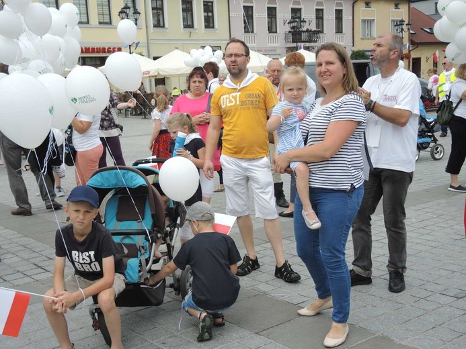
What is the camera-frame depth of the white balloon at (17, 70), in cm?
585.2
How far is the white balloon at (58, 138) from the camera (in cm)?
700.4
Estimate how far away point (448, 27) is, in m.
6.684
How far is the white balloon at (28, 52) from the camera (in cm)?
614.8
